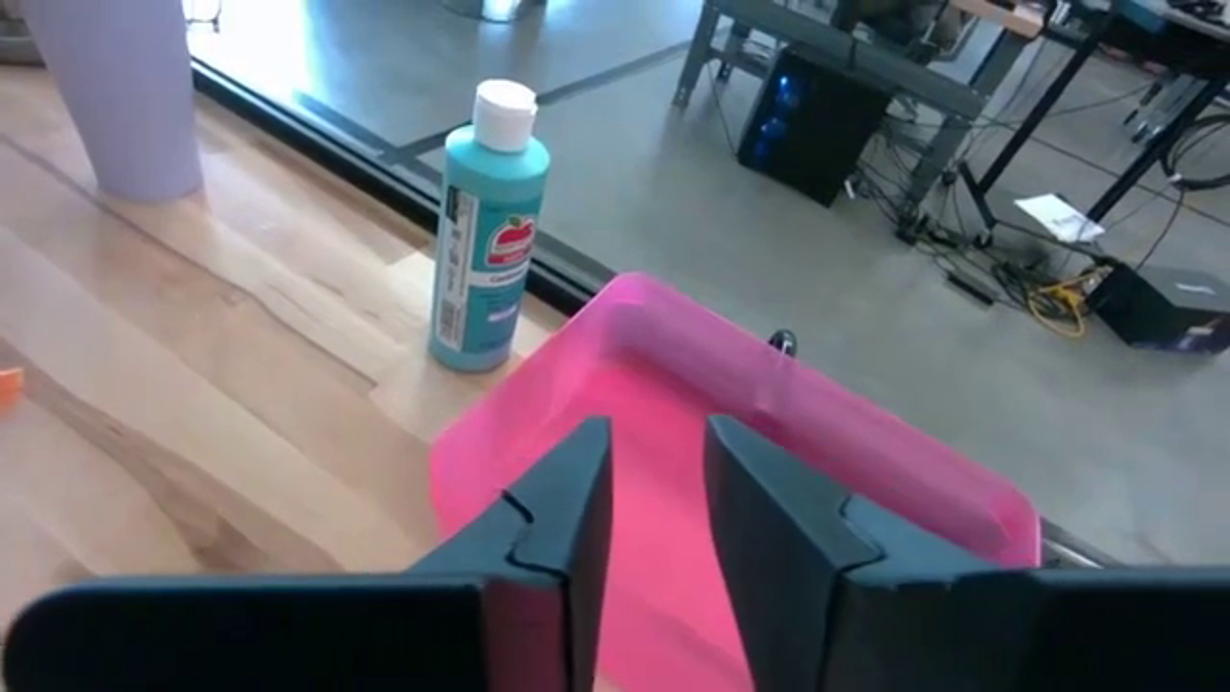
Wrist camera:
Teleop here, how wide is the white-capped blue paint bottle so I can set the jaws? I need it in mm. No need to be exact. 47
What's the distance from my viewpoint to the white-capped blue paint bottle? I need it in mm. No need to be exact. 286
